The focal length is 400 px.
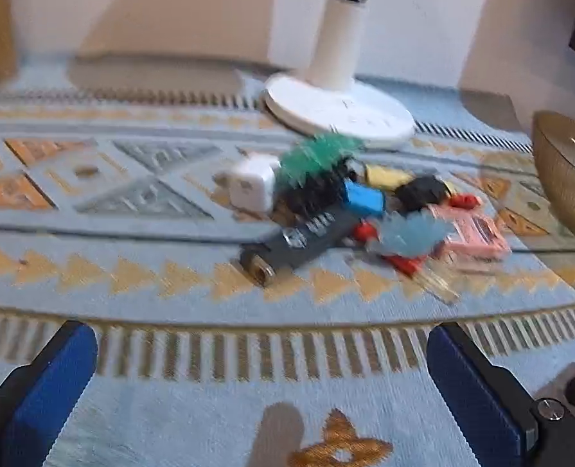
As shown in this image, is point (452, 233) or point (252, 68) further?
point (252, 68)

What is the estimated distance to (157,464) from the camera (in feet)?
0.409

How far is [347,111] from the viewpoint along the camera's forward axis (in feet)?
1.206

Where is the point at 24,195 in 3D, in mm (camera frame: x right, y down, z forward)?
(-172, -23, 217)

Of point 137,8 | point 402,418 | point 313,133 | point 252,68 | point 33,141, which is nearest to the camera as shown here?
point 402,418

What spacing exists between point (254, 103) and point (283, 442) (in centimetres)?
32.5

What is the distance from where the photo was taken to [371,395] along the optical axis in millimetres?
167

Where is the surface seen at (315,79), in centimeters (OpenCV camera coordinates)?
(3.2, -16.4, 40.1)

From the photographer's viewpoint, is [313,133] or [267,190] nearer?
[267,190]

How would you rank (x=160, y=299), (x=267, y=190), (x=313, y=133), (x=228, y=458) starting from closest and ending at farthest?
(x=228, y=458) < (x=160, y=299) < (x=267, y=190) < (x=313, y=133)

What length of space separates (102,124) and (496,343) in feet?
1.104

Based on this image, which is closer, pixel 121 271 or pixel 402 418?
pixel 402 418

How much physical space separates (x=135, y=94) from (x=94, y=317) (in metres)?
0.269

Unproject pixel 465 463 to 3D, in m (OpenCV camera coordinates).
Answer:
(0.082, 0.105, 0.144)

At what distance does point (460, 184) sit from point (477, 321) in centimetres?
16.7

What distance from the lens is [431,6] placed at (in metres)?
0.417

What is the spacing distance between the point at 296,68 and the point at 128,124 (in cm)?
23.9

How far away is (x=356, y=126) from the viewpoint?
34.6cm

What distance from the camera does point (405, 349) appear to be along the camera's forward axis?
0.190 m

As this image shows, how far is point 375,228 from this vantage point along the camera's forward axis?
240 millimetres

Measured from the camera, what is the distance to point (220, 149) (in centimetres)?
30.3

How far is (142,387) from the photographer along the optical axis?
5.85 inches

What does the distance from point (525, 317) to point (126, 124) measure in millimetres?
340
